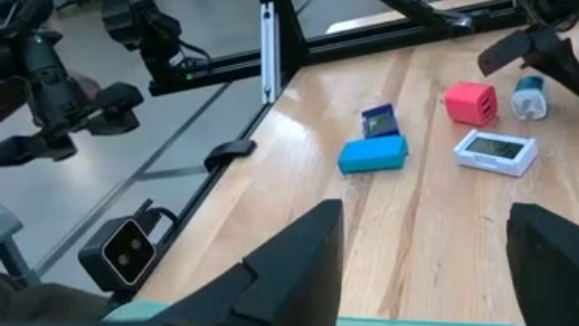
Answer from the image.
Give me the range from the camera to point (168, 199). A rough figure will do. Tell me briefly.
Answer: The depth is 2379 mm.
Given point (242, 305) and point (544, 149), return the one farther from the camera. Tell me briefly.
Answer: Point (544, 149) is the more distant one.
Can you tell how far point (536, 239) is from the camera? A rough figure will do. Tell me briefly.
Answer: The depth is 82 mm.
